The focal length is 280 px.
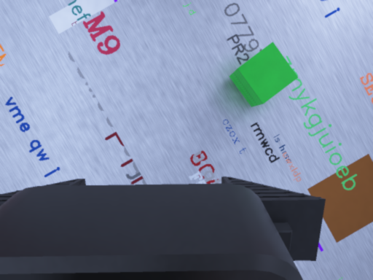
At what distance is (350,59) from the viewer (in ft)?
1.037

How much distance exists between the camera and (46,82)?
303 mm

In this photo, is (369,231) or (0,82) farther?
(369,231)

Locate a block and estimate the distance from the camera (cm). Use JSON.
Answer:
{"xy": [263, 75], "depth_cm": 27.0}

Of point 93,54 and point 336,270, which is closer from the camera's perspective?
point 93,54

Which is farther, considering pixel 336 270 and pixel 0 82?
pixel 336 270

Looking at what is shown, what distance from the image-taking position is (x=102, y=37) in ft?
0.996

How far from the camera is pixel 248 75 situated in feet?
0.883

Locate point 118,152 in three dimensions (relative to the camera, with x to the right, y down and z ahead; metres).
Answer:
(-0.076, 0.013, 0.310)

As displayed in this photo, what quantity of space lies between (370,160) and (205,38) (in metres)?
0.236

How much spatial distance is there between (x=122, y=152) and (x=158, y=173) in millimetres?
47

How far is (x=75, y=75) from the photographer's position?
30.4 cm

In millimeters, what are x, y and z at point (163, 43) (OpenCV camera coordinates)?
(-26, -106, 307)

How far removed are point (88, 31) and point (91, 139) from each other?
0.387 ft

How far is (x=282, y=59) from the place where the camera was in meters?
0.270

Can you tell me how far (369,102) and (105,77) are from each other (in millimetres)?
302

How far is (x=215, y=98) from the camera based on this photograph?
312 millimetres

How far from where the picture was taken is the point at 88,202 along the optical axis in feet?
0.269
